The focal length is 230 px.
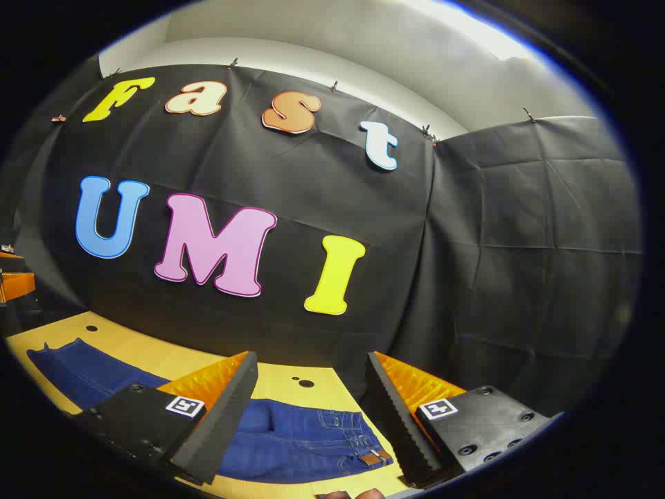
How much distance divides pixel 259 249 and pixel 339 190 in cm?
35.0

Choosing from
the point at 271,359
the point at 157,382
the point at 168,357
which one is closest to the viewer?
the point at 157,382

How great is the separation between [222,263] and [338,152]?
59.6 centimetres

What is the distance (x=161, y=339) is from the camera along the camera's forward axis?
1.753 ft

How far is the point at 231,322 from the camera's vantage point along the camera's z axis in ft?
2.05

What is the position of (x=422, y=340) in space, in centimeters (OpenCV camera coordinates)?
(37.7, 41.3, 77.9)

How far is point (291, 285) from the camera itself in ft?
2.26

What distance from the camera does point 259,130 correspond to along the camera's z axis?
0.64 m

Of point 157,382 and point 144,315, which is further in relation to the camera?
point 144,315

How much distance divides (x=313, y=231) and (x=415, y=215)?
0.47 meters

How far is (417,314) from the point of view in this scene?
0.84 metres

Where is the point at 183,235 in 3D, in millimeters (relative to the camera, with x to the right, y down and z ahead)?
(-444, -50, 557)

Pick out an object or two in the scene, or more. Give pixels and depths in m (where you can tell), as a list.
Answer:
- yellow wooden tabletop [157, 356]: 0.453 m
- dark blue denim jeans [296, 440]

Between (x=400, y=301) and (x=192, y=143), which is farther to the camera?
(x=400, y=301)

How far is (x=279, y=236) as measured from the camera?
667mm

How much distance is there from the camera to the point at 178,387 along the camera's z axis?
69 millimetres

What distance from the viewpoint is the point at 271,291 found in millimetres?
666

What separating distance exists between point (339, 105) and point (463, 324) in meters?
1.11
